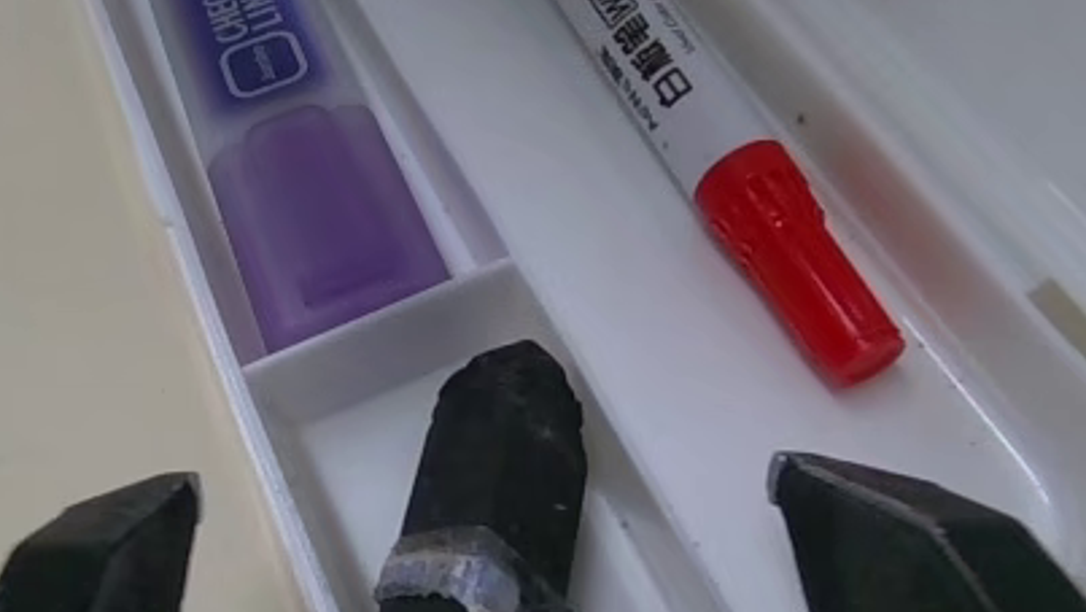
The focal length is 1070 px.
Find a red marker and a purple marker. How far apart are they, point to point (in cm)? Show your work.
Red marker: at (710, 133), depth ≈ 14.3 cm
Purple marker: at (313, 200), depth ≈ 14.3 cm
Offset in the image plane ≈ 5.4 cm
Depth offset = 14.3 - 14.3 = 0.0 cm
Distance = sqrt(offset in the image plane^2 + depth offset^2) = sqrt(5.4^2 + 0.0^2) = 5.4 cm
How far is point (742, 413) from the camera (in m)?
0.14
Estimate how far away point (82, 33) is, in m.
0.19
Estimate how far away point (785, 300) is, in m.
0.14
